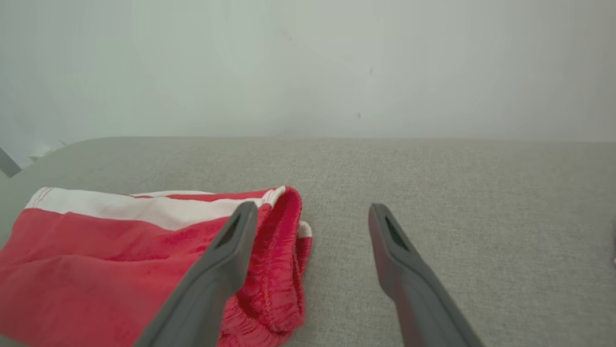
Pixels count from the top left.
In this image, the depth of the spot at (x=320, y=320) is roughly 0.17 m.
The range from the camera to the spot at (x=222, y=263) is 0.08 m.
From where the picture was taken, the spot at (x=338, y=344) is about 0.16 m away.
